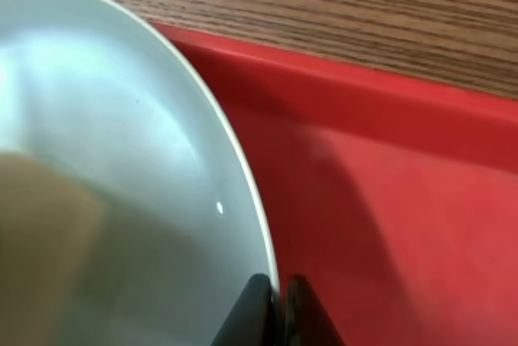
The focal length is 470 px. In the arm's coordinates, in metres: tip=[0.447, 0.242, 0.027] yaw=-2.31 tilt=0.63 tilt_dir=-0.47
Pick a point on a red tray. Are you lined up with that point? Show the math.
Red tray: pixel (507, 231)
Where the gripper would land if lowered vertically: (300, 274)
Gap right in the image ≈ 0.053 m
Gap up in the image ≈ 0.012 m
Image right, in the arm's axes = (cos(yaw), sin(yaw)) = (cos(-2.31), sin(-2.31)) = (-0.674, -0.739)
Image up, in the arm's axes = (-sin(yaw), cos(yaw)) = (0.739, -0.674)
Move = gap right × image right + gap up × image up = 0.053 × (-0.674, -0.739) + 0.012 × (0.739, -0.674) = (-0.027, -0.047) m
Goal = tip + move = (0.447, 0.242) + (-0.027, -0.047) = (0.420, 0.195) m
Length of the move = √((-0.027)² + (-0.047)²) = 0.054 m
Lined up (within 0.02 m)? 0.054 ≥ 0.02, so no
